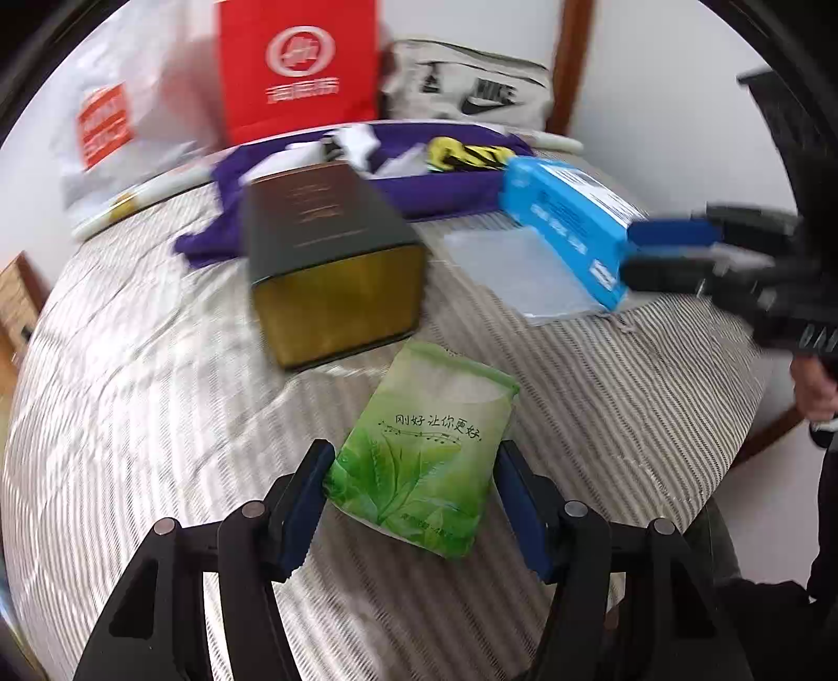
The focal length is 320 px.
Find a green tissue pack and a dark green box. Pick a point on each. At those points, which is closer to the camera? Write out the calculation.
Green tissue pack: at (425, 456), depth: about 11.0 cm
Dark green box: at (325, 252), depth: about 13.0 cm
Depths: 11.0 < 13.0
Answer: green tissue pack
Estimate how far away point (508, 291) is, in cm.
22.1
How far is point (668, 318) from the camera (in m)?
0.233
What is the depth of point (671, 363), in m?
0.203
